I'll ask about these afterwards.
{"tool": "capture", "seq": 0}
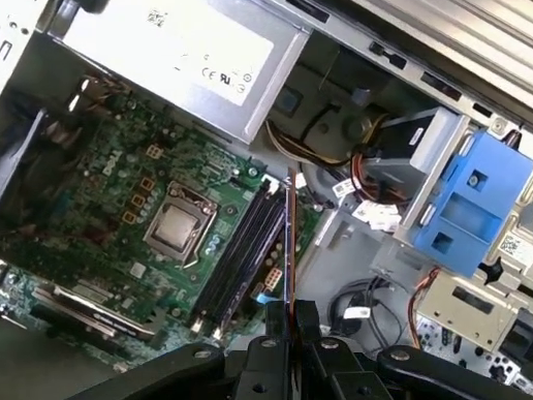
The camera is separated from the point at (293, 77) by 398 mm.
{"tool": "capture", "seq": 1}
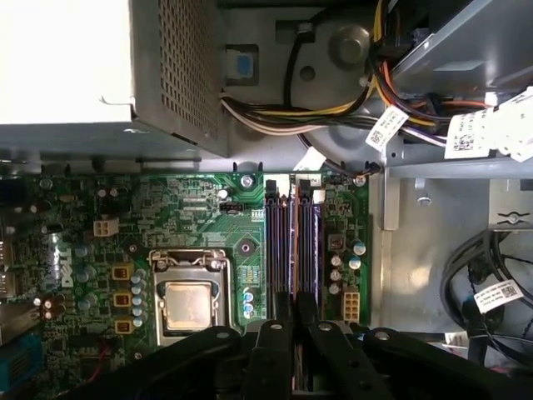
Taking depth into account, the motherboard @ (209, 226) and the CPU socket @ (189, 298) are 49 mm apart.
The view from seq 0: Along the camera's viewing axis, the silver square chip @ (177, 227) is 392 mm out.
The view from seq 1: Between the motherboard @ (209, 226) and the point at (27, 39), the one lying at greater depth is the motherboard @ (209, 226).
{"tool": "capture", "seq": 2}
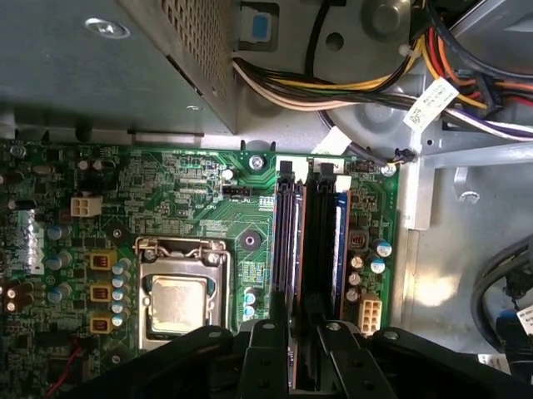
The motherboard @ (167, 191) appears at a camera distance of 183 mm.
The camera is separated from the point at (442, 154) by 165 mm.
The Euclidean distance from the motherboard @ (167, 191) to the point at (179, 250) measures 33 mm.
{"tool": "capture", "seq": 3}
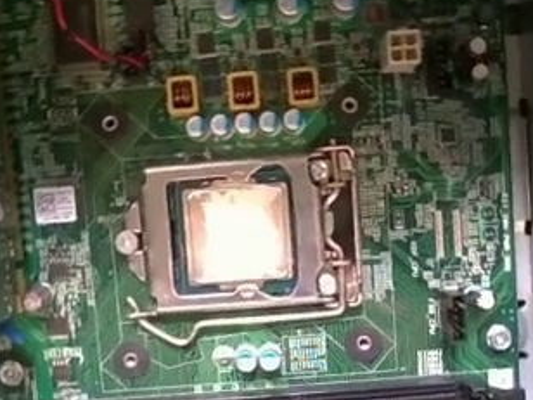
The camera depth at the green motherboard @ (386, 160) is 219 mm.
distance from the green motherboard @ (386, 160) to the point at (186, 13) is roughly 78 mm
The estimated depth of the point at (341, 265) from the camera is 214 mm.
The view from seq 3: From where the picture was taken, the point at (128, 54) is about 209 mm away.
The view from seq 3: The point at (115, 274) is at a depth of 216 mm.
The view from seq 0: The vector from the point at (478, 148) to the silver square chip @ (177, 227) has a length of 265 mm.
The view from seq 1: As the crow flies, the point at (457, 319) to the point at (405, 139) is 129 mm.
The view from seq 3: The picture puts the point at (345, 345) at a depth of 217 mm.
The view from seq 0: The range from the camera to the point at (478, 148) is 246 mm.
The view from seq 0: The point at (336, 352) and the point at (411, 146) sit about 184 mm from each other.
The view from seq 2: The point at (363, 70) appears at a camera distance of 186 mm.
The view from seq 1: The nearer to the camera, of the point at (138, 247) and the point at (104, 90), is the point at (104, 90).
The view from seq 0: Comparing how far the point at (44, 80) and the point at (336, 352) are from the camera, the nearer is the point at (336, 352).
